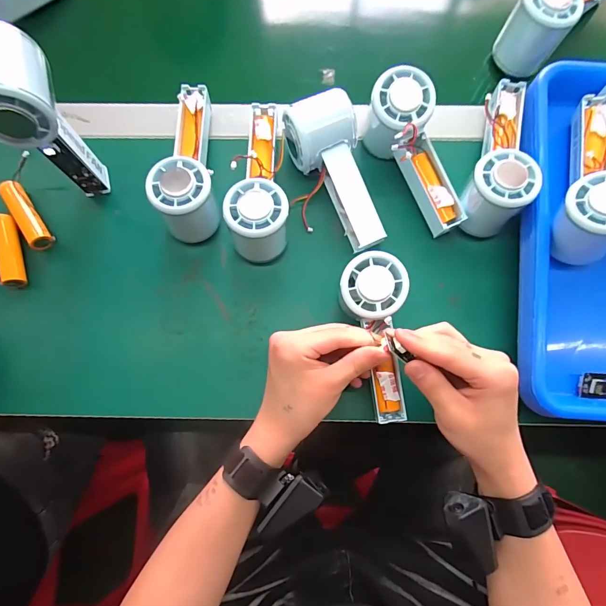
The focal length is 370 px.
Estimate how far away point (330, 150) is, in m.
0.344
